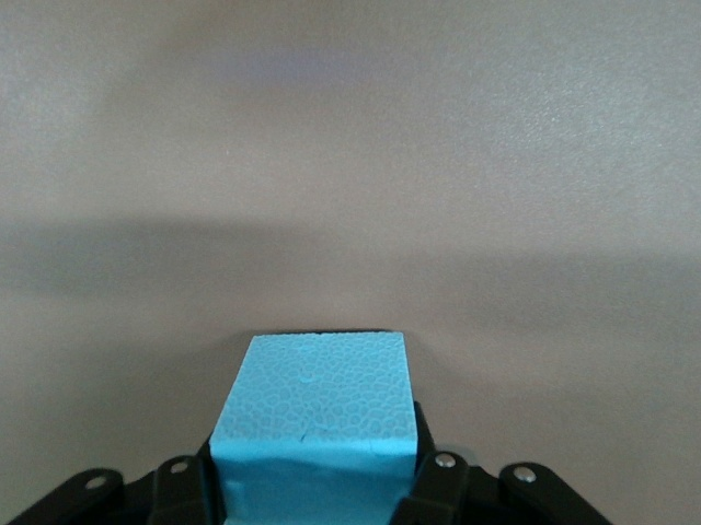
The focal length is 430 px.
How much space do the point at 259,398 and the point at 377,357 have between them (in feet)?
0.144

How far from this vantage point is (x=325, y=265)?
0.173 metres

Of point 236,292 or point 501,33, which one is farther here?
point 236,292

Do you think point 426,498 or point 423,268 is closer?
point 426,498

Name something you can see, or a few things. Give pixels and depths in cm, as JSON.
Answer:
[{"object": "light blue block", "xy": [315, 410], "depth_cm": 12.5}]

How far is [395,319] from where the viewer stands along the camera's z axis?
0.576ft

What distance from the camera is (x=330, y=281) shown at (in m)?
0.174

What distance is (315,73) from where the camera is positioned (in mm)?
160

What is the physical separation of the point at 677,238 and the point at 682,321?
0.034 metres

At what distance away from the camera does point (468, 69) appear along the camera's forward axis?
0.513 ft

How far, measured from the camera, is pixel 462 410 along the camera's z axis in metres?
0.181

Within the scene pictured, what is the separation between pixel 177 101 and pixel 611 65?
16.4 centimetres

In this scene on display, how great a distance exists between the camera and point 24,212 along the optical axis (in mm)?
177

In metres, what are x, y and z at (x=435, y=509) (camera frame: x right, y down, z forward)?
(0.017, 0.051, 0.087)

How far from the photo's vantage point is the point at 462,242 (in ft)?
0.551

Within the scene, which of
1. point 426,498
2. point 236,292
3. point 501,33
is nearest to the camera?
point 426,498

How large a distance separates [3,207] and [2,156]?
0.021 meters

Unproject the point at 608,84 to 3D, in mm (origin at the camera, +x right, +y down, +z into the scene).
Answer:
(94, -66, 155)
